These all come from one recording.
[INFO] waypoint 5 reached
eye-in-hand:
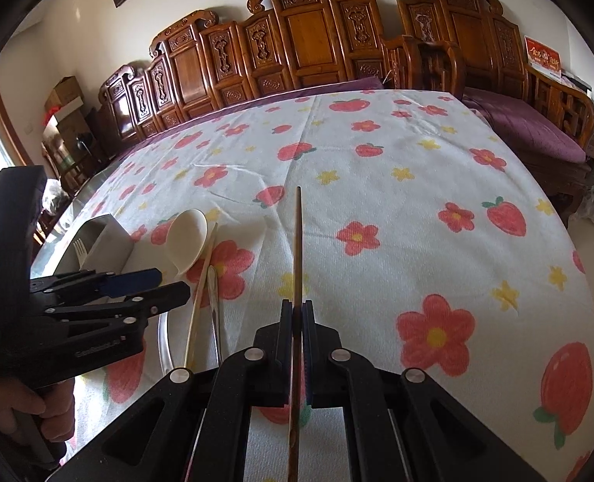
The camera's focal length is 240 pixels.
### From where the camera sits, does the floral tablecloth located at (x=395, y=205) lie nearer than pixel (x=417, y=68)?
yes

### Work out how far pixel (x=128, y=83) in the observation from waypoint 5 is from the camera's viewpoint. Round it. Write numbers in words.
one hundred eight centimetres

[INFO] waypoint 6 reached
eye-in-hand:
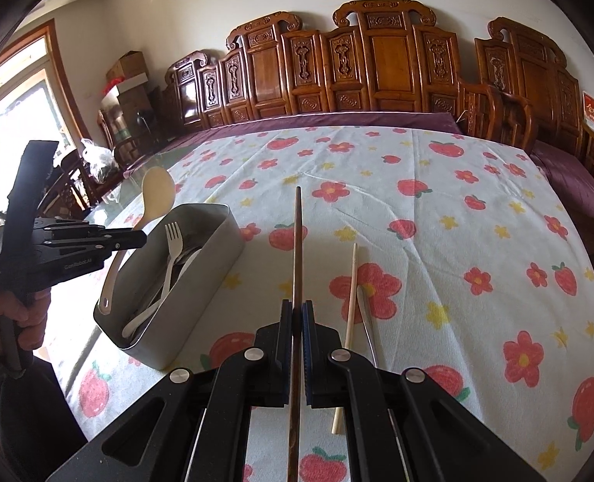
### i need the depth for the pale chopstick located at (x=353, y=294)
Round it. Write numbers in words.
twenty-two centimetres

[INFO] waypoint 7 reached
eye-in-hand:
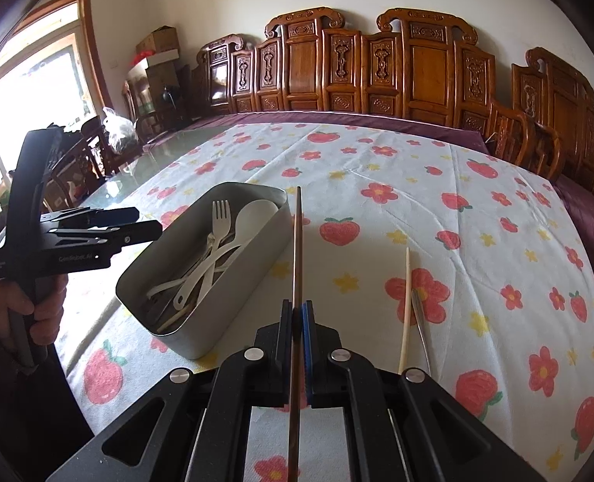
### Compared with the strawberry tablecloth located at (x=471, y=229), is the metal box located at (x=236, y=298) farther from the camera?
no

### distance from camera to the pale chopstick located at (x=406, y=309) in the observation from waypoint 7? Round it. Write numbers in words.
twenty centimetres

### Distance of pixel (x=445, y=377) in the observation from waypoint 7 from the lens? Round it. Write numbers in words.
fifteen centimetres

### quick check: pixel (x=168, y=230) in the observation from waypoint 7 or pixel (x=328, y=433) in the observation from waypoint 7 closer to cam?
pixel (x=328, y=433) in the observation from waypoint 7

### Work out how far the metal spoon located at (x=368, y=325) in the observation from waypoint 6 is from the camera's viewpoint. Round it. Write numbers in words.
nineteen centimetres

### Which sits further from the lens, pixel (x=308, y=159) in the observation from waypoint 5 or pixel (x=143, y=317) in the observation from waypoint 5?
pixel (x=308, y=159) in the observation from waypoint 5

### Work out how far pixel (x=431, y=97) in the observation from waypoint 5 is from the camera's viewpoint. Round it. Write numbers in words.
thirty-eight centimetres

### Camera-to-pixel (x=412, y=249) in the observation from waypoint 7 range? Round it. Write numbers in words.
twenty-five centimetres

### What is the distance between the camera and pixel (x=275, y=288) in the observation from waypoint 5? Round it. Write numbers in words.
eighteen centimetres

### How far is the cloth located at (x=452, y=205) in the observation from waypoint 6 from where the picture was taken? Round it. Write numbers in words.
twenty-eight centimetres

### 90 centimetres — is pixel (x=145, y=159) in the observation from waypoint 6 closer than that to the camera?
no

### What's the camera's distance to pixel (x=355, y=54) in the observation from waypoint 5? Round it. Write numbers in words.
eighty-three centimetres

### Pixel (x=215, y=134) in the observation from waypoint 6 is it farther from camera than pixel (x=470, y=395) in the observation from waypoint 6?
yes

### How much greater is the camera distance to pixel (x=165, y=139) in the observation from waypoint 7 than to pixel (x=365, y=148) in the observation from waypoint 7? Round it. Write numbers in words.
eighty-four centimetres

